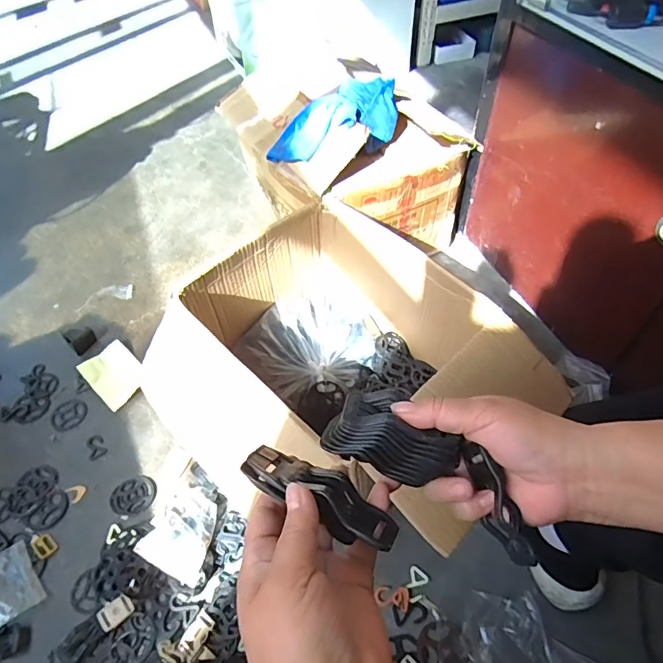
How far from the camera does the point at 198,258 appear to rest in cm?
109.1

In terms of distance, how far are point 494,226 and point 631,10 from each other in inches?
15.33

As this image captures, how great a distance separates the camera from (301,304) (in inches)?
33.91

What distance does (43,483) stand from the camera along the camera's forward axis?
760mm

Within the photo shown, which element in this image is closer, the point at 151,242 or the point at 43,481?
the point at 43,481

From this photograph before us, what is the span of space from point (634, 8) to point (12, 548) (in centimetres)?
113.5

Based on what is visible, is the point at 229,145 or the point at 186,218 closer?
the point at 186,218

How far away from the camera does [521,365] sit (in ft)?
1.885

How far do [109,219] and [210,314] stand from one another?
63.0cm

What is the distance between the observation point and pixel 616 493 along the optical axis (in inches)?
10.15

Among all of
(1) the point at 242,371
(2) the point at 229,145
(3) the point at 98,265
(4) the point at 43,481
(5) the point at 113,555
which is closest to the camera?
(1) the point at 242,371

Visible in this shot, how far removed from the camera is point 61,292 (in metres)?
1.039

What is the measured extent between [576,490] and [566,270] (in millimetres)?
609

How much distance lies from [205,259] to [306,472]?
0.893m

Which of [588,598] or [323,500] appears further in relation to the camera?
[588,598]

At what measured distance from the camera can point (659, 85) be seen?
560 mm

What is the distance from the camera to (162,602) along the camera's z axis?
646 millimetres

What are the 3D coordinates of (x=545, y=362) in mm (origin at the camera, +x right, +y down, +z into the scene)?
(261, 38, 583)

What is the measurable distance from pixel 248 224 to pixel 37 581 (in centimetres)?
81.2

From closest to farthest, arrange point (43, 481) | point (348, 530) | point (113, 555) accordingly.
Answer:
point (348, 530) < point (113, 555) < point (43, 481)

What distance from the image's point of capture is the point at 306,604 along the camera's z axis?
0.690ft

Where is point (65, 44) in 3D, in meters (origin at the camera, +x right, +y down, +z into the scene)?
(-1.098, -1.183, 1.975)

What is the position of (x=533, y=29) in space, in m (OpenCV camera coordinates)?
(0.306, -0.456, 0.723)
